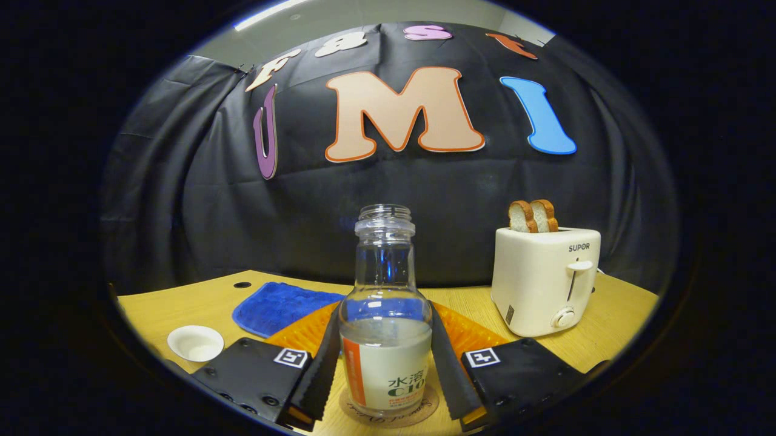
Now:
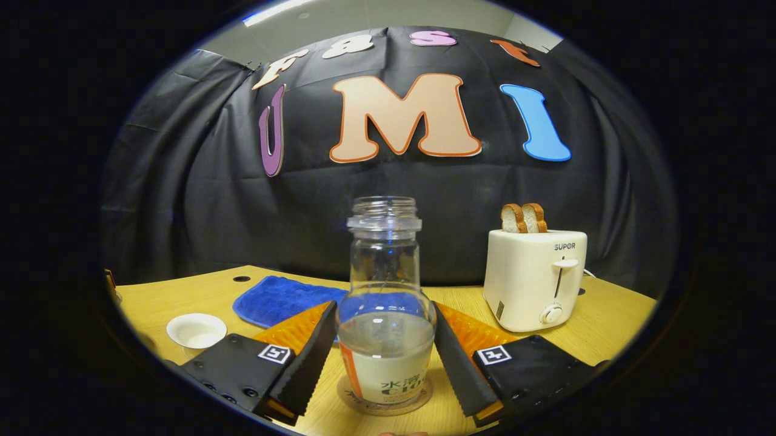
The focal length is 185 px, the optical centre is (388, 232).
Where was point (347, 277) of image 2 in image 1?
[350, 279]
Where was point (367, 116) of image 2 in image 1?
[363, 113]
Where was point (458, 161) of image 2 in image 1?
[460, 156]
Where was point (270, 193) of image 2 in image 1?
[267, 196]
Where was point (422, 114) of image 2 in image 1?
[420, 108]
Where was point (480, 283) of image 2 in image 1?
[487, 284]
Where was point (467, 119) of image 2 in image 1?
[468, 113]
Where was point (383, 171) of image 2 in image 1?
[382, 169]
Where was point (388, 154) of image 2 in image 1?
[387, 151]
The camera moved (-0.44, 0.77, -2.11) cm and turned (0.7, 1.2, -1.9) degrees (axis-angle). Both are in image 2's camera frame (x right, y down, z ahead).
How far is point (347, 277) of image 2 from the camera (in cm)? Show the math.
Match in image 1: (350, 279)
Lens distortion: too large to triangulate
Estimated depth ≈ 48.8 cm
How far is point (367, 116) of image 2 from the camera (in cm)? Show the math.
Match in image 1: (363, 113)
Lens distortion: too large to triangulate
Estimated depth ≈ 37.2 cm
